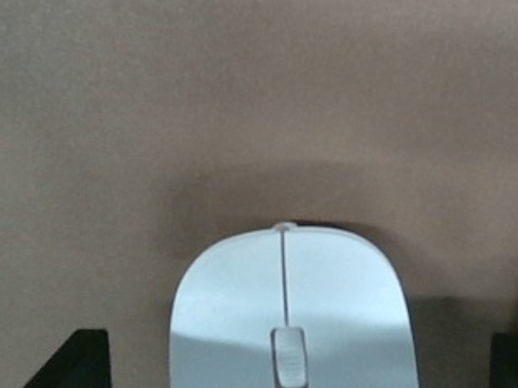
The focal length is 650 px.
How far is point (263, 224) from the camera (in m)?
0.157
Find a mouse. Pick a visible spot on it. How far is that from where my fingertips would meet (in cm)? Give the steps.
Where the fingertips would meet: pixel (300, 371), depth ≈ 16.4 cm
Mouse: pixel (293, 365), depth ≈ 14.1 cm
Ahead = object depth - fingertip depth = 14.1 - 16.4 = -2.3 cm
Right of the fingertips ≈ 0.0 cm
Down from the fingertips ≈ -1.0 cm
Total distance = √(ahead² + right² + down²) = √((-2.3)² + 0.0² + (-1.0)²) = 2.5 cm
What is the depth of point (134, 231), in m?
0.157
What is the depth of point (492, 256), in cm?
15.7
